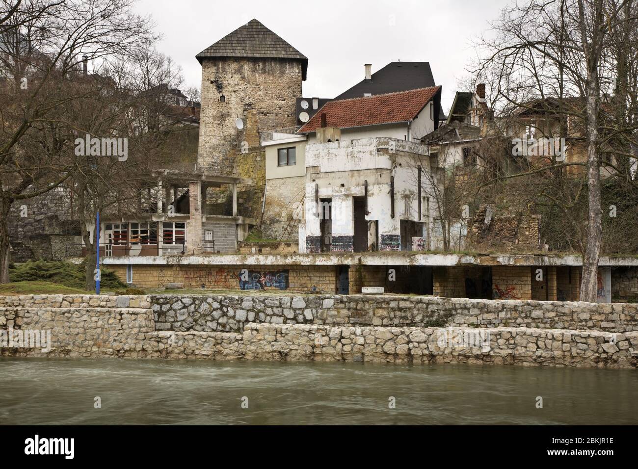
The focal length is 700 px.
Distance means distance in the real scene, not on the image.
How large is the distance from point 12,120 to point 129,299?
8.19m

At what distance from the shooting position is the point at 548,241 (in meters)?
33.9

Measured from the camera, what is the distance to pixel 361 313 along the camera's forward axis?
60.4 ft

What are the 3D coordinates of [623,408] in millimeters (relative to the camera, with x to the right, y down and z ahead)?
(5604, 3207, 12828)

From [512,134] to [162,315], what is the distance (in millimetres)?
13857

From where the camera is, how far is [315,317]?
61.1ft

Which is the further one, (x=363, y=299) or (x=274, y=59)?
(x=274, y=59)

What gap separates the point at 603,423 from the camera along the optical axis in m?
11.7

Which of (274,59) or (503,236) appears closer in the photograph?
(503,236)

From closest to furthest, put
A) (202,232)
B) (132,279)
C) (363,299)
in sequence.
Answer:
1. (363,299)
2. (132,279)
3. (202,232)

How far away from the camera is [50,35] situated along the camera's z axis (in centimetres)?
1855

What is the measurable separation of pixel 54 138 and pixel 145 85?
2723cm

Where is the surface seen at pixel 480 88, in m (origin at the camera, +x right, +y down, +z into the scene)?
(9.43, -8.54, 40.69)

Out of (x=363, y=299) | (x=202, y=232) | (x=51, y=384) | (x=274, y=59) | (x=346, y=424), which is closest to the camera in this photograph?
(x=346, y=424)

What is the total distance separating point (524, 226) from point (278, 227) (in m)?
21.4

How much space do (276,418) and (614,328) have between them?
9225 millimetres

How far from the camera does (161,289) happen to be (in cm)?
3438

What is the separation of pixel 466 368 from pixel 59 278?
2220 centimetres

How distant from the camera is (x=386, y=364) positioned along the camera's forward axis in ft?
56.6

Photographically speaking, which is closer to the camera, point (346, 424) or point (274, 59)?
point (346, 424)

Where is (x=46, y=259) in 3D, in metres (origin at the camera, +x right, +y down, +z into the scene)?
(-16.56, 1.54, 42.28)

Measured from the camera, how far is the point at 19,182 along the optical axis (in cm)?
3244

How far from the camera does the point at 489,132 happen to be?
22.9 m
